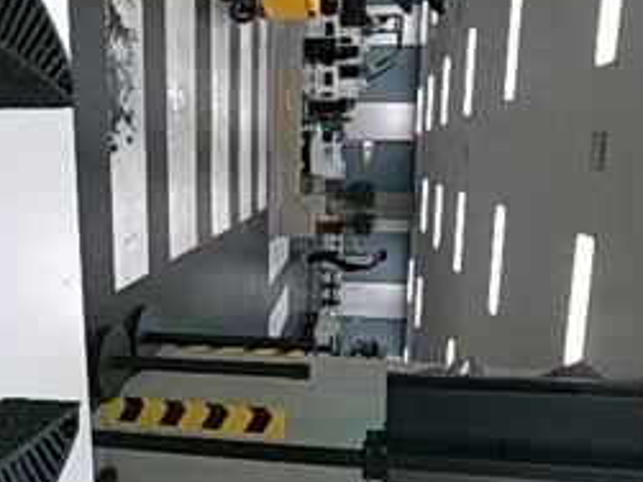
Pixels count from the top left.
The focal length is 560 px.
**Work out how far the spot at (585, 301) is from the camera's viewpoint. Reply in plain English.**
Estimated at 4.01 metres.

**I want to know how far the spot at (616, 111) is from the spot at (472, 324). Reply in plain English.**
Estimated: 4.10 metres.

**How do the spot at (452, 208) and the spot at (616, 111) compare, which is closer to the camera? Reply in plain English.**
The nearer one is the spot at (616, 111).

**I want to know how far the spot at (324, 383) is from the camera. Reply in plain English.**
2.67 metres or so.

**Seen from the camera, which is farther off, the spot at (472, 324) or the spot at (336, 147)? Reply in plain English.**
The spot at (336, 147) is more distant.

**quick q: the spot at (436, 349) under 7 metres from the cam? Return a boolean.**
False

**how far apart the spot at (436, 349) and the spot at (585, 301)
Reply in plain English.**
Around 6.38 metres.

